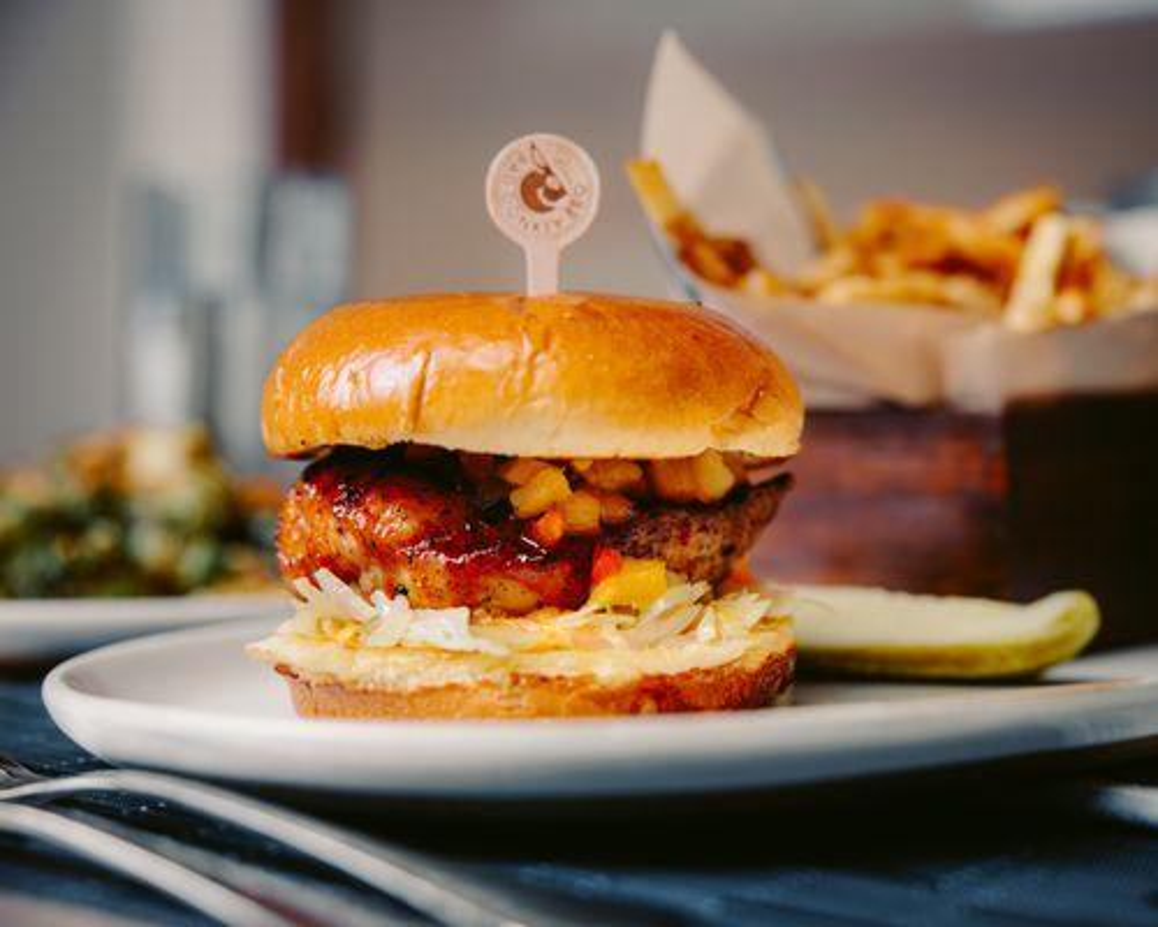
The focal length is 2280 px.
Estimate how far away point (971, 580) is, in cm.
61.0
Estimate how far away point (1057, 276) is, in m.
0.630
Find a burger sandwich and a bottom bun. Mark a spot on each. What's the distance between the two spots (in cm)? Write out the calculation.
Burger sandwich: at (529, 511), depth ≈ 47.5 cm
Bottom bun: at (559, 694), depth ≈ 44.8 cm
Gap in the image plane ≈ 3.6 cm
Depth gap = 47.5 − 44.8 = 2.7 cm
Total distance = √(gap in the image plane² + depth gap²) = √(3.6² + 2.7²) = 4.5 cm
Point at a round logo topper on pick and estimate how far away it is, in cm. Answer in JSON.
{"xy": [543, 200], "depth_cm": 49.9}
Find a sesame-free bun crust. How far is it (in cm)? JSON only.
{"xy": [531, 381], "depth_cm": 45.1}
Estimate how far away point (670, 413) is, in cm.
45.9
